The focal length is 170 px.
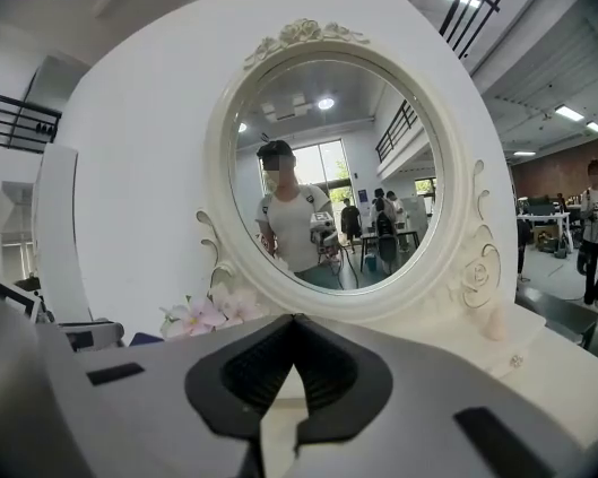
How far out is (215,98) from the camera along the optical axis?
13.25 inches

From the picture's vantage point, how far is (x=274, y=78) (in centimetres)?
31.5

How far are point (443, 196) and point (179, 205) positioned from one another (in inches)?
23.97

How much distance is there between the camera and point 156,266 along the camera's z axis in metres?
0.418

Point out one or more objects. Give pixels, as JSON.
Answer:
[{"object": "small knob", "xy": [514, 361]}, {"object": "person", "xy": [286, 220]}]

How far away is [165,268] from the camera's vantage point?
41.2 centimetres

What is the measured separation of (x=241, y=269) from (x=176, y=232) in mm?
234

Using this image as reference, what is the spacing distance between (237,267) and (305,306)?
0.153m

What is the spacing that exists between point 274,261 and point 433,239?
1.053 ft

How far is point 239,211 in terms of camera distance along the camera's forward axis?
1.102ft

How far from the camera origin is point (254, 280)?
320 millimetres

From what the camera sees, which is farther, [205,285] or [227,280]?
[205,285]

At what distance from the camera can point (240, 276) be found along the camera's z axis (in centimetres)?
33.0

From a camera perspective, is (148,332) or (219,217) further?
(148,332)

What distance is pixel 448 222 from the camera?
0.262m

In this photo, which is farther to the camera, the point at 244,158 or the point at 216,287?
the point at 244,158

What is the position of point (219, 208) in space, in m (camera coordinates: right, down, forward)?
(-0.161, -0.061, 0.322)

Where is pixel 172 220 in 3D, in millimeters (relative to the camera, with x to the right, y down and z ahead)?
(-340, -46, 391)
